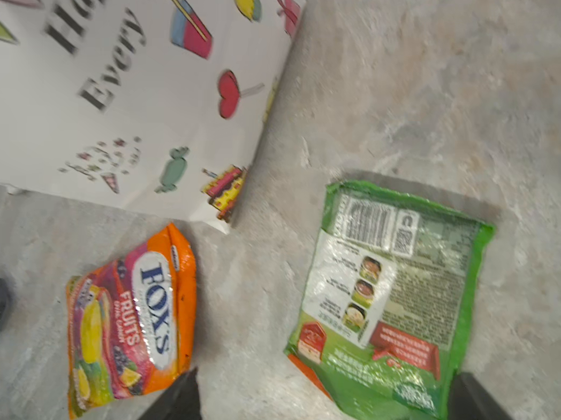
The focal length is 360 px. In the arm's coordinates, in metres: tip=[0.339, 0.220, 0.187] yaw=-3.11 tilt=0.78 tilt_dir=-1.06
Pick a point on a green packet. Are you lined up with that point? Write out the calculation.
Green packet: at (394, 305)
Going straight down, the gripper lands at: (421, 316)
Offset right in the image ≈ -0.020 m
Offset up in the image ≈ 0.006 m
Image right, in the arm's axes = (cos(yaw), sin(yaw)) = (cos(-3.11), sin(-3.11)) = (-1.000, -0.032)
Image up, in the arm's axes = (-sin(yaw), cos(yaw)) = (0.032, -1.000)
Move = offset right × image right + offset up × image up = -0.020 × (-1.000, -0.032) + 0.006 × (0.032, -1.000) = (0.020, -0.005) m
Target = tip + move = (0.339, 0.220) + (0.020, -0.005) = (0.359, 0.215) m
Length of the move = √(0.020² + (-0.005)²) = 0.021 m
Lined up (within 0.02 m)? 0.021 ≥ 0.02, so no
